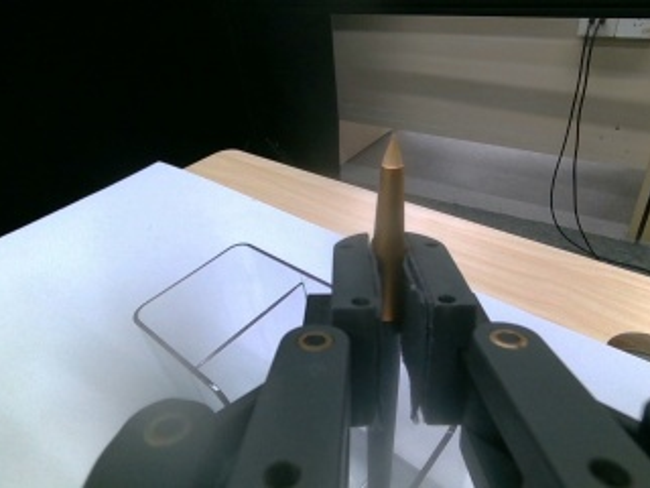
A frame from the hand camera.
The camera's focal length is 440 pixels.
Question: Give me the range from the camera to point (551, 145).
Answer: 130.2 cm

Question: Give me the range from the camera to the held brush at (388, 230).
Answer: 9.4 cm

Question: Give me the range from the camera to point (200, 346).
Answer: 21.7 cm

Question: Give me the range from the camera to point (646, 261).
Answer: 124.6 cm

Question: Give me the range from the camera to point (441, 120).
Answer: 150.9 cm

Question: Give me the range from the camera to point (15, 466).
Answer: 25.2 cm

